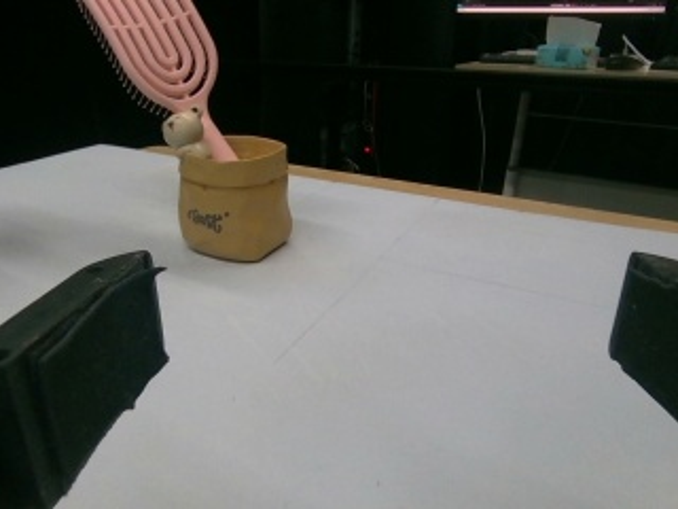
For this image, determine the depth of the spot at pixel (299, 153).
1.669 metres

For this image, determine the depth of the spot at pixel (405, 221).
0.408 metres

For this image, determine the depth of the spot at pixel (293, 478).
0.175 metres

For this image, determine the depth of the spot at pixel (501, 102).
1.608 metres

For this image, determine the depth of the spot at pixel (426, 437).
0.191 metres

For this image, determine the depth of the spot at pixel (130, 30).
0.312 metres

